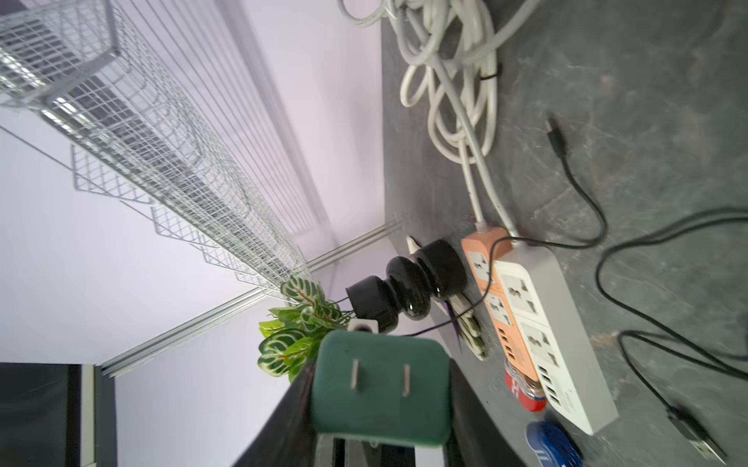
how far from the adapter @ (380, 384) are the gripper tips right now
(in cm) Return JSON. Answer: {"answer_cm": 2.2}
